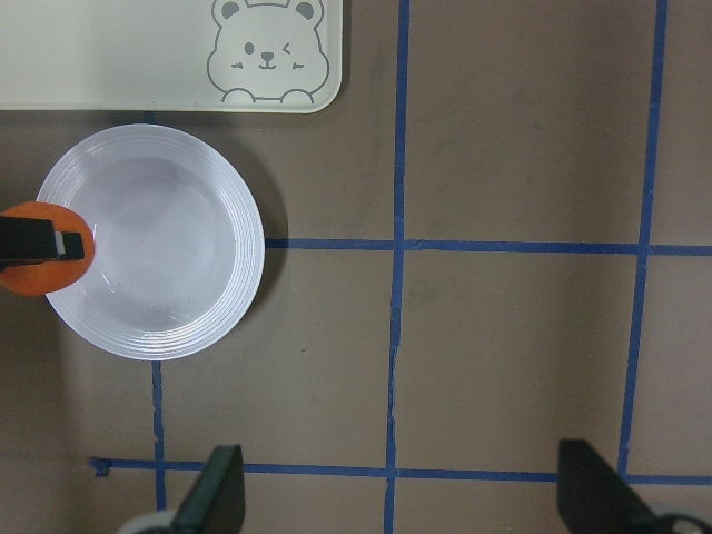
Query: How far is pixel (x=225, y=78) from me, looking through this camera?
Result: 488 mm.
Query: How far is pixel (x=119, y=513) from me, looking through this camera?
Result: 553 mm.
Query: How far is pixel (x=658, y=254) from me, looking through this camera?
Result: 500 mm.
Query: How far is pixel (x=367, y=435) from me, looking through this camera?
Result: 533 mm.
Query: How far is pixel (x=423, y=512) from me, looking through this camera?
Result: 542 mm.
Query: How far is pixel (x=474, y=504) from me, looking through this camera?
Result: 539 mm.
